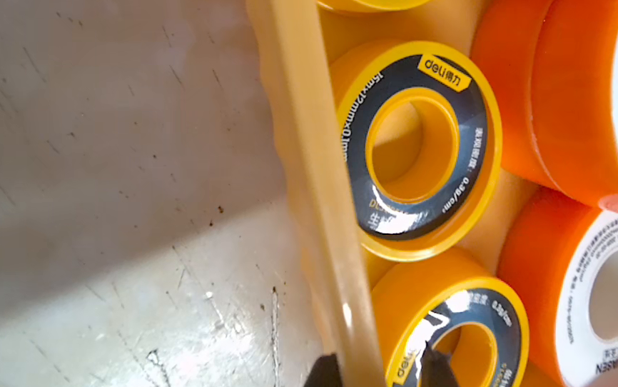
From where the picture was taken, the surface at (604,323) is about 16.1 cm away.
Comparing the surface at (255,323) and the surface at (23,161), the more distant object is the surface at (255,323).
Between the surface at (18,339) and the surface at (576,255), the lens is nearest to the surface at (18,339).
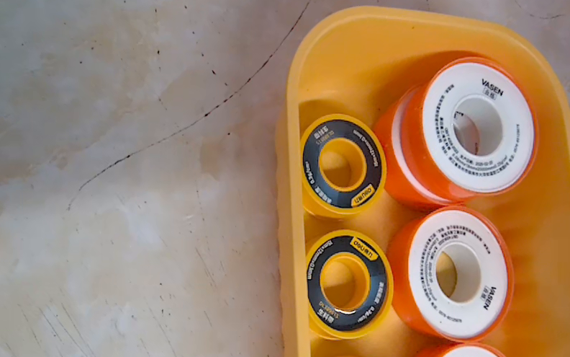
From where the picture was taken, the surface at (292,168) is about 21.7 cm away.
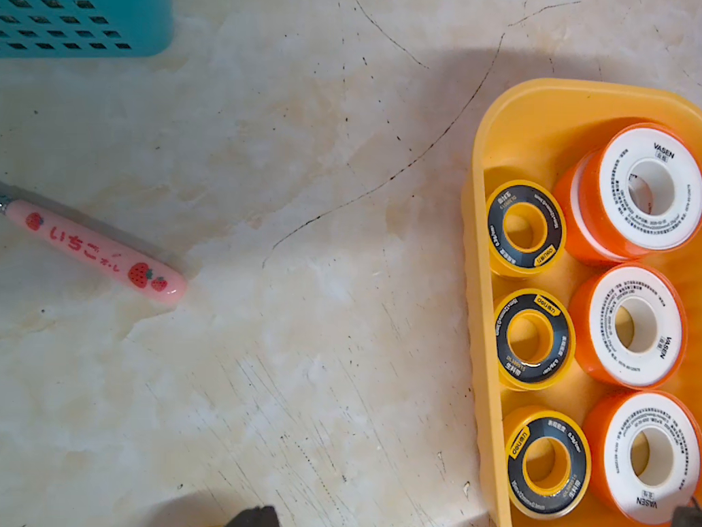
From where the picture was taken, the surface at (301,277) is about 26.0 cm away.
